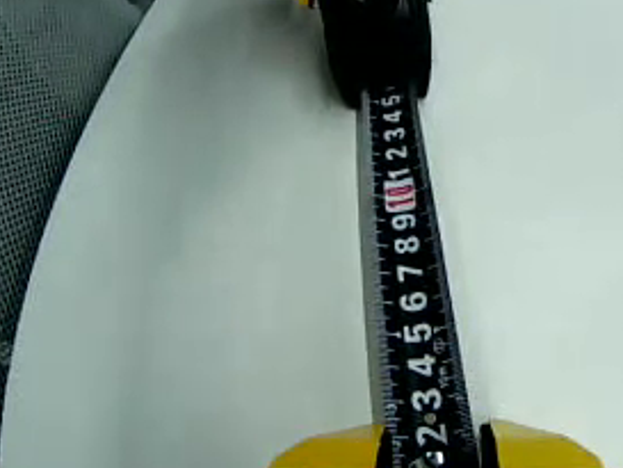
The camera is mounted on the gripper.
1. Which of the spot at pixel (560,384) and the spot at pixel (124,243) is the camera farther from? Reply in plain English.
Of the spot at pixel (560,384) and the spot at pixel (124,243), the one sitting further away is the spot at pixel (124,243).
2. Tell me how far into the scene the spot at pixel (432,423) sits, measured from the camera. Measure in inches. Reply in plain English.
Along the camera's viewing axis, the spot at pixel (432,423) is 4.8 inches out.
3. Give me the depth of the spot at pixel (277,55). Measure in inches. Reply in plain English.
The estimated depth of the spot at pixel (277,55) from the camera is 9.5 inches.
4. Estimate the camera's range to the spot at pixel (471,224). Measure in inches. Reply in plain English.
From the viewpoint of this photo, the spot at pixel (471,224) is 6.3 inches away.
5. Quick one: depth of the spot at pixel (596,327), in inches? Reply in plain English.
In camera coordinates, the spot at pixel (596,327) has a depth of 5.0 inches.
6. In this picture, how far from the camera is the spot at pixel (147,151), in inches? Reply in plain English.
The spot at pixel (147,151) sits 8.9 inches from the camera.
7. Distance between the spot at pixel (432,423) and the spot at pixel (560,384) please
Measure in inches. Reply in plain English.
The distance separating the spot at pixel (432,423) and the spot at pixel (560,384) is roughly 1.6 inches.
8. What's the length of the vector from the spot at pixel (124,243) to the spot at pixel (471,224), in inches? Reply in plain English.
Measured in 3D, the distance from the spot at pixel (124,243) to the spot at pixel (471,224) is 5.5 inches.
